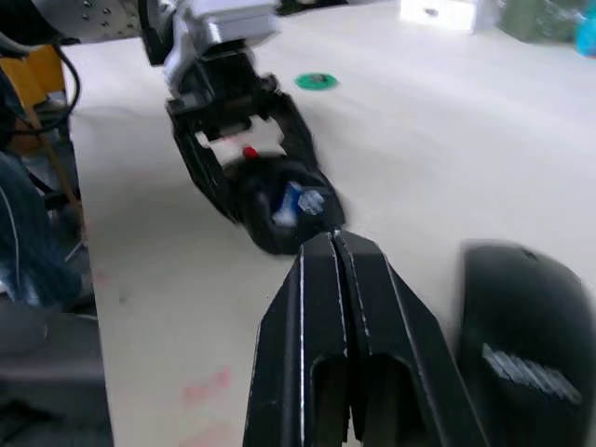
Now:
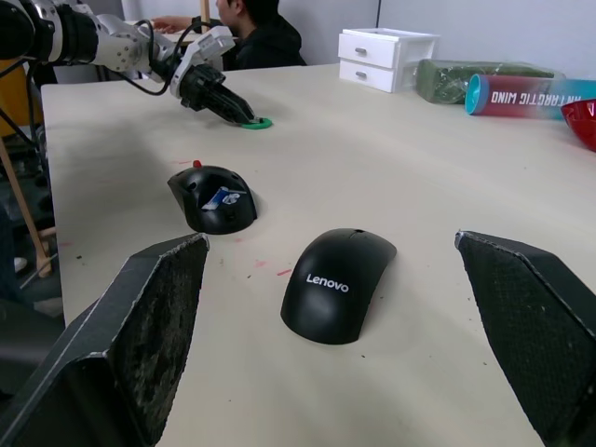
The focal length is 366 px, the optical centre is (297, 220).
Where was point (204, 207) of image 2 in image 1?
[276, 217]
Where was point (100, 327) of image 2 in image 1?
on the gripper
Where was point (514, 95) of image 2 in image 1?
out of view
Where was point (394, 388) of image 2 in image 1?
out of view
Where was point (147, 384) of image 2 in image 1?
on the gripper
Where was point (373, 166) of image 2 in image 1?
[483, 138]
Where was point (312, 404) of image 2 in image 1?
out of view
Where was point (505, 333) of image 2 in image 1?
on the gripper
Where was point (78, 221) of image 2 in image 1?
[111, 236]
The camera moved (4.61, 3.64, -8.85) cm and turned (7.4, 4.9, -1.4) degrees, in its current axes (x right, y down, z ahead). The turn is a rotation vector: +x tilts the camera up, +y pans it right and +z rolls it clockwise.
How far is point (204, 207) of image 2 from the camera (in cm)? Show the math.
In image 1: (276, 217)
Lens distortion: small
With the camera's turn undone = (276, 217) rotated by (-7.4, -4.9, 1.4) degrees = (244, 264)
Shift in y = 264 - 207 = 57 px
Pixels from centre = 264 - 220 = 44 px
Depth = (focal length · move down - pixels from centre · move ahead) / shift = (366 · 3.64 - 44 · (-8.85)) / 57 = (1332.24 - (-389.4)) / 57 = 1721.64 / 57 = 30.2 cm
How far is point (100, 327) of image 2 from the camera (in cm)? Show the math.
In image 1: it moves with the camera, so can't triangulate
Depth ≈ 5.8 cm
